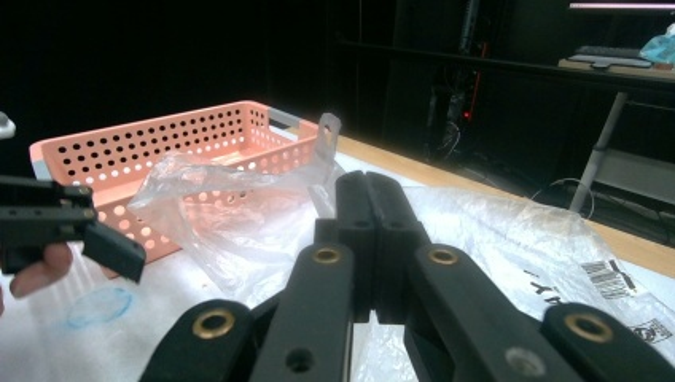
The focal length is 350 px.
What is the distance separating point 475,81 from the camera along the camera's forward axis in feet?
6.302

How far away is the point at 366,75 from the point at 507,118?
2.707ft

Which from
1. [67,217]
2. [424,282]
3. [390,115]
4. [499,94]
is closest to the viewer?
[424,282]

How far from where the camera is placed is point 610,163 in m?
1.378

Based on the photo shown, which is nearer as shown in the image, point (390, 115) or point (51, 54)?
point (51, 54)

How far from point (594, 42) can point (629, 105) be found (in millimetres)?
458

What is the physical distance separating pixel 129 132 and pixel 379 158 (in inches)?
14.98

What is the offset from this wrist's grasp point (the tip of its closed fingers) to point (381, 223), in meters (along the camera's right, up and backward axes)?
(0.002, -0.001, 0.031)

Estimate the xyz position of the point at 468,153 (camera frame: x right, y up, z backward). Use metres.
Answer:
(0.778, 0.219, -2.040)

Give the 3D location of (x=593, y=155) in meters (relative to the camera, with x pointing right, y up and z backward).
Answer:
(1.032, 0.143, -1.384)

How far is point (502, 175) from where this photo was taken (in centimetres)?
185.9

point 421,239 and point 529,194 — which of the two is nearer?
point 421,239

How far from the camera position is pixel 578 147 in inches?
58.57

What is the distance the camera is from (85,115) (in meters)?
1.082

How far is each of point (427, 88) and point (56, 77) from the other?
4.639 feet

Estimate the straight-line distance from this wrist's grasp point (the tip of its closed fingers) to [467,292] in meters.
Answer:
0.055

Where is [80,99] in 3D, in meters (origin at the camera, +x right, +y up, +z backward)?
(-0.792, 0.282, -1.060)

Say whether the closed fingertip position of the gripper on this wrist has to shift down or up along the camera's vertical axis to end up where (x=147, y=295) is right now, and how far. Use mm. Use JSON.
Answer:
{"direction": "down", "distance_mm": 87}

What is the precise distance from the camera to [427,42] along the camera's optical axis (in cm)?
151.6

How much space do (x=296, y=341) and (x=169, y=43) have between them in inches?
54.90

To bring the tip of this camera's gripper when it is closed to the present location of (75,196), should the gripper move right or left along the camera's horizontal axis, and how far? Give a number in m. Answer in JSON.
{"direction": "left", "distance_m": 0.171}

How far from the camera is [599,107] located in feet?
4.563

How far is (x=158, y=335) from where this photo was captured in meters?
0.269

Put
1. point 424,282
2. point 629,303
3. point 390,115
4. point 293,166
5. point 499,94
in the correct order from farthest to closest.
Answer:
1. point 499,94
2. point 390,115
3. point 293,166
4. point 629,303
5. point 424,282

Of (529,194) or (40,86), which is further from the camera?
(529,194)

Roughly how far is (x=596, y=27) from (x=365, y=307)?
200.1cm

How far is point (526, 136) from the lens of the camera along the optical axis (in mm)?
1717
